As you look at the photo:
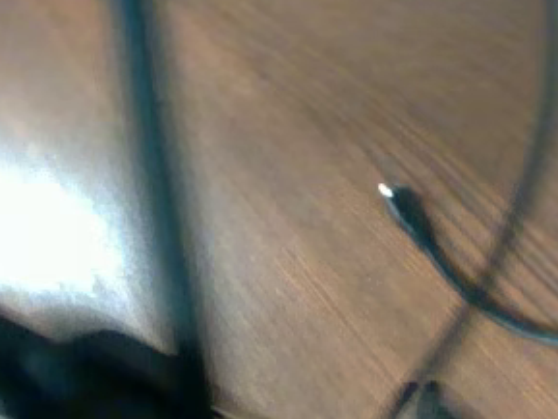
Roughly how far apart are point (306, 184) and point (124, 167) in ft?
0.479

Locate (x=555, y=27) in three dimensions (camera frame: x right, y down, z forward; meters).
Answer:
(0.160, -0.106, 0.361)

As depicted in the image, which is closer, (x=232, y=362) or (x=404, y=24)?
(x=232, y=362)

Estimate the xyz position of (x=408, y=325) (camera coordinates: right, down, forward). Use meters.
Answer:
(0.067, 0.060, 0.329)

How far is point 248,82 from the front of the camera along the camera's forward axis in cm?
43.9

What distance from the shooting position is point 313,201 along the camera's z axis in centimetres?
38.0

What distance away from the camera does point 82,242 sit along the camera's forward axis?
442mm

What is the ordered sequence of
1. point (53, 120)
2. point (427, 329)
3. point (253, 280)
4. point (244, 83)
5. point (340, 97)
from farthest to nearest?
point (53, 120), point (244, 83), point (340, 97), point (253, 280), point (427, 329)

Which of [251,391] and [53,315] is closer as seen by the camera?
[251,391]

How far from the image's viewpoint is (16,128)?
0.519m

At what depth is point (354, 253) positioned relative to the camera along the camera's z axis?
357mm

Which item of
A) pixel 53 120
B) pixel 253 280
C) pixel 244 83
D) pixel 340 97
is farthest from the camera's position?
pixel 53 120

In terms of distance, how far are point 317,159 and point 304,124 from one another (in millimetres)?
29

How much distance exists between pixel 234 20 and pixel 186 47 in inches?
1.68

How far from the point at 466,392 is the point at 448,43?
0.681 ft

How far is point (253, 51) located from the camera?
448mm

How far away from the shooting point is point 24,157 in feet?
1.647

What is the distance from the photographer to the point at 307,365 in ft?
1.125

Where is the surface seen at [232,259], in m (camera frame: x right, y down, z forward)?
(-0.029, 0.031, 0.388)

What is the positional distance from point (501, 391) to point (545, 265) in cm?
6.6

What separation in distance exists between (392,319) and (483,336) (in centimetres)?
4.6

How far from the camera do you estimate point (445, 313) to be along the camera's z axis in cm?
32.5

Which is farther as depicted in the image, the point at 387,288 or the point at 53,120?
the point at 53,120
